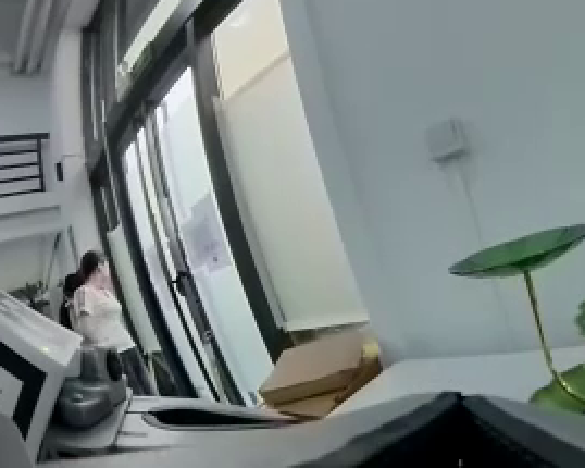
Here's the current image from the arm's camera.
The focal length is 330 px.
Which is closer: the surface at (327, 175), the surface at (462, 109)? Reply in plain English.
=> Looks like the surface at (462, 109).
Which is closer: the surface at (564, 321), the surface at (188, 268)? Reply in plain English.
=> Looks like the surface at (564, 321).
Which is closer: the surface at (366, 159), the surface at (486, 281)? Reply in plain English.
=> Looks like the surface at (486, 281).
